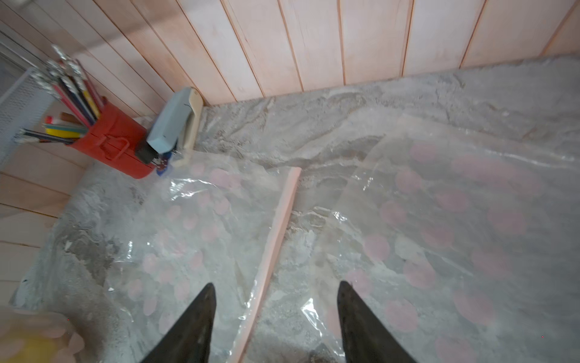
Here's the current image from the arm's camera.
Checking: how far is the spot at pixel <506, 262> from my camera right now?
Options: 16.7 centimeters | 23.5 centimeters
16.7 centimeters
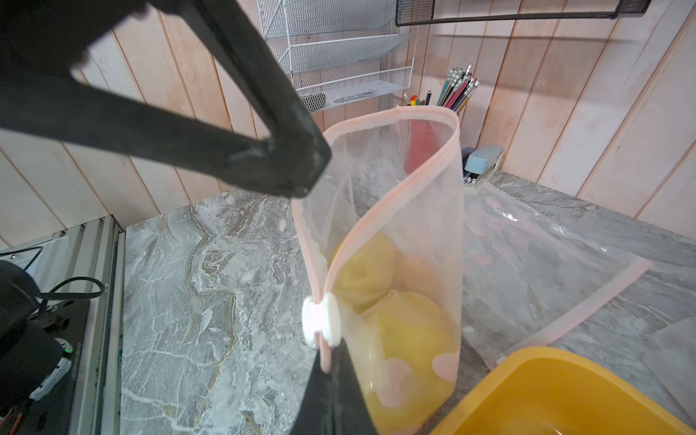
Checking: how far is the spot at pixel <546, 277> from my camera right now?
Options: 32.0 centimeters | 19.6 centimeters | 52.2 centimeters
32.0 centimeters
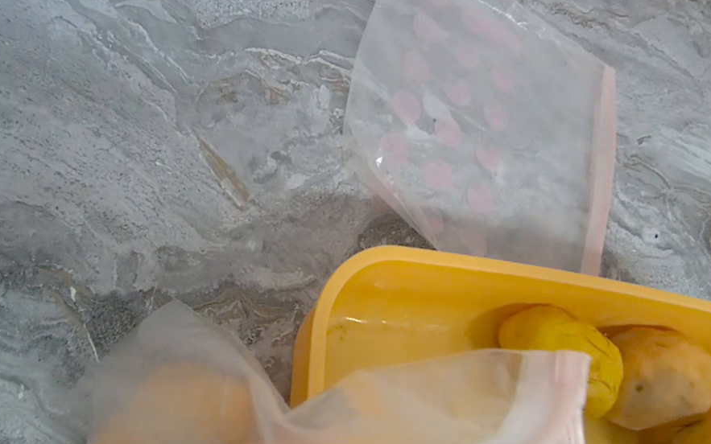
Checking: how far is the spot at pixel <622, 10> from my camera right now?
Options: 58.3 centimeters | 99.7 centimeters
58.3 centimeters
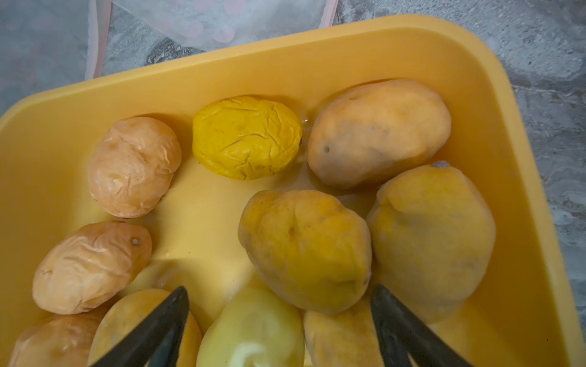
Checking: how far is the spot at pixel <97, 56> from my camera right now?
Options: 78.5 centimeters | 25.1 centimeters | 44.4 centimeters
25.1 centimeters
